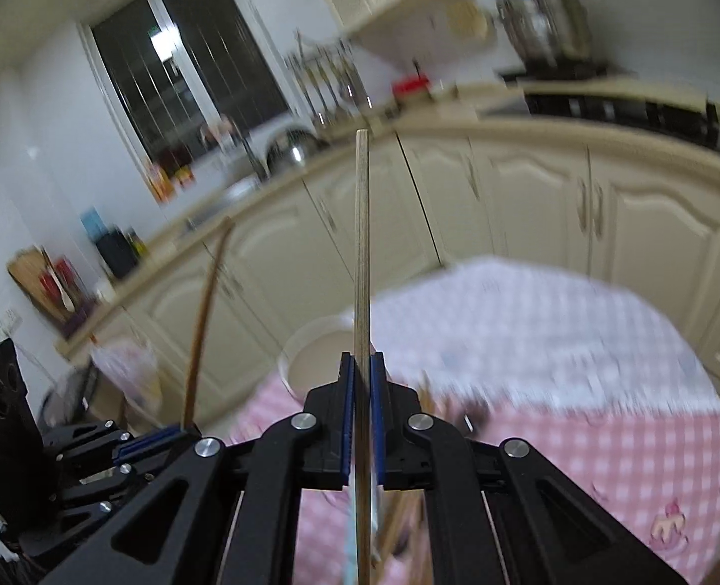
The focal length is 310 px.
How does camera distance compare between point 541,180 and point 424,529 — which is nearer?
point 424,529

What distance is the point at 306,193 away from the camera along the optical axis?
1.079 m

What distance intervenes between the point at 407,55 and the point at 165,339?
1.917 meters

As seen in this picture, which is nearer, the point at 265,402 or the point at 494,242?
the point at 265,402

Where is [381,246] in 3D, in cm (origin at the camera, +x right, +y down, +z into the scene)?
(9.2, -19.8, 131.4)

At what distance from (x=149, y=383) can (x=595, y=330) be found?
1330 millimetres

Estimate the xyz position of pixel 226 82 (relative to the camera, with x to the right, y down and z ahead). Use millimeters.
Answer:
(-714, -1108, 1256)

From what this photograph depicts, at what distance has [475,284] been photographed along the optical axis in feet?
1.260

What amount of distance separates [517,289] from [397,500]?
0.273 m

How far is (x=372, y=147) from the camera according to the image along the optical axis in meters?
1.108

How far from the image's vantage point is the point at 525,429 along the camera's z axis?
8.84 inches

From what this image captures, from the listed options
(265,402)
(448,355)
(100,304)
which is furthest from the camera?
(100,304)

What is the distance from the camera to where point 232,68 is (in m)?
1.231

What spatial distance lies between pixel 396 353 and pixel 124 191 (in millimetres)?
1596

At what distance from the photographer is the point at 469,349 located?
0.315 meters

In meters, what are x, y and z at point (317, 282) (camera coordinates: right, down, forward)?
(-0.171, -0.040, 1.254)

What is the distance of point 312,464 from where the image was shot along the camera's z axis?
67 mm

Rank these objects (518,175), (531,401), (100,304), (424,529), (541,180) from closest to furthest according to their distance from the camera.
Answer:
(424,529) → (531,401) → (541,180) → (518,175) → (100,304)

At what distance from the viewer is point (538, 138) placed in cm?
58.5

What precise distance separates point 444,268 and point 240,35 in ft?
5.542

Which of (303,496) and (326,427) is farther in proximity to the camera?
(303,496)

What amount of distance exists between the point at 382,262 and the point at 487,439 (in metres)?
1.145

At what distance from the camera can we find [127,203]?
120.4 cm
